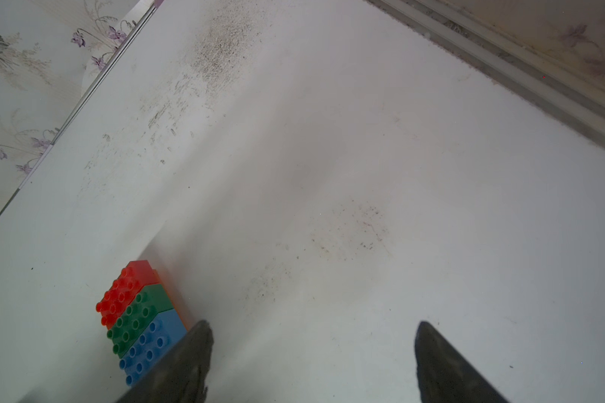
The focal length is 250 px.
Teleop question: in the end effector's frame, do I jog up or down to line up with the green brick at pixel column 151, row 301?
In the end effector's frame, the vertical direction toward the green brick at pixel column 151, row 301 is down.
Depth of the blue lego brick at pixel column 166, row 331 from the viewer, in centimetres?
From the look of it, the blue lego brick at pixel column 166, row 331 is 23.9 cm from the camera.
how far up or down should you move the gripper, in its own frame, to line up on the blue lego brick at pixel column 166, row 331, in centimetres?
In the tool frame, the vertical correction needed to align with the blue lego brick at pixel column 166, row 331 is 12.9 cm down.
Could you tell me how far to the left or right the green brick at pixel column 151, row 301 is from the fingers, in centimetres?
The horizontal offset in the image from the tool tip to the green brick at pixel column 151, row 301 is 15.7 cm left.
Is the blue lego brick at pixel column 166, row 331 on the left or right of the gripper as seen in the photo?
To reach the blue lego brick at pixel column 166, row 331, the hand has to go left.
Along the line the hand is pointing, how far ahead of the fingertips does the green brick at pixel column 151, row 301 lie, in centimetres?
Depth-wise, along the approach, the green brick at pixel column 151, row 301 lies in front of the fingers by 11.6 cm.
